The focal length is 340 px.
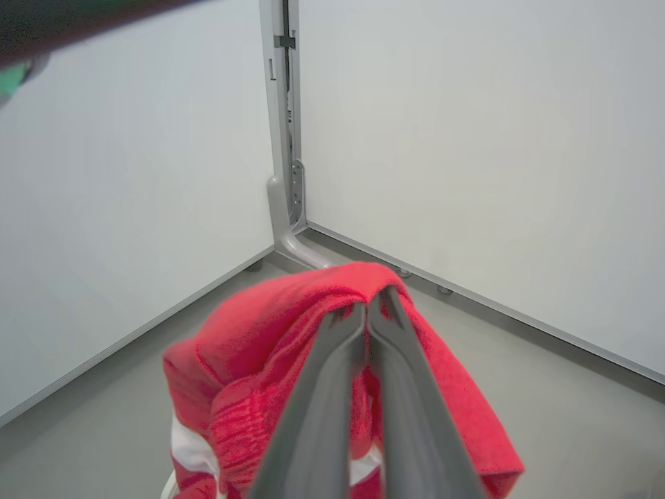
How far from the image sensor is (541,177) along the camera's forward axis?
1.684 ft

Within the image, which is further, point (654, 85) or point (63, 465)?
point (63, 465)

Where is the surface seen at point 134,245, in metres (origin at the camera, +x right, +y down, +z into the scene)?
(-0.302, -0.006, 0.532)

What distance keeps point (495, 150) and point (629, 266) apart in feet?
0.91

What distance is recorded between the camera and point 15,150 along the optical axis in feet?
1.24

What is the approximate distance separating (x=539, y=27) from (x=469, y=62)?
10.0 cm

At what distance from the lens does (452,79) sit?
52.6 cm

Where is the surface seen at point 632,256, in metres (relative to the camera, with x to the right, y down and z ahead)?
(0.463, 0.011, 0.484)

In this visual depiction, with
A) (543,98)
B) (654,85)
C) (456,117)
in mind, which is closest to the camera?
(654,85)

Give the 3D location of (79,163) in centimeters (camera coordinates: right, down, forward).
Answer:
(-31.5, -10.8, 43.2)

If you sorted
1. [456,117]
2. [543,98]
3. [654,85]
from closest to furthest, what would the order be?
[654,85]
[543,98]
[456,117]

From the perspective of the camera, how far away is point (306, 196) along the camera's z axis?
2.802 ft

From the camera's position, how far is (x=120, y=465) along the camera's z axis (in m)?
0.49

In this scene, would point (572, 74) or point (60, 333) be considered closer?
point (572, 74)

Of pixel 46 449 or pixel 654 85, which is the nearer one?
pixel 654 85

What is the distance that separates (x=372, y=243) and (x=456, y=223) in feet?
0.70

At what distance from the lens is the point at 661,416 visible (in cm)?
54.7

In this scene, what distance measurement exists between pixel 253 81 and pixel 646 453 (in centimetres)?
89.8

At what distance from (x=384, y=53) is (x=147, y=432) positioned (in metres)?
0.73

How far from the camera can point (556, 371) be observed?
626 mm

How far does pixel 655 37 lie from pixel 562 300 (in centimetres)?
41.2

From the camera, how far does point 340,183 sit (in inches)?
30.20

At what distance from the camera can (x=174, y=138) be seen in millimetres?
516
